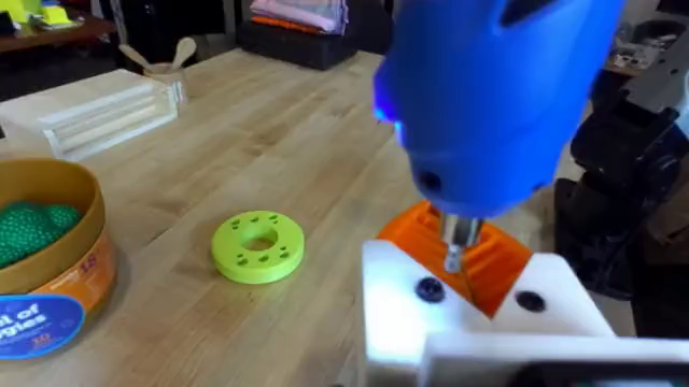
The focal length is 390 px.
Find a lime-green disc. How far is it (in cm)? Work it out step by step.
Location: (256, 243)
Opposite edges: (211, 247), (304, 247)
Size in the image = 304 - 211 = 93 px
Actual size: about 9.0 cm
Depth = focal length * actual size / size in the image = 390 * 9.0 / 93 = 37.7 cm
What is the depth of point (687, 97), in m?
0.354
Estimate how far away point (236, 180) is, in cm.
51.2
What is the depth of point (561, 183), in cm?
55.0
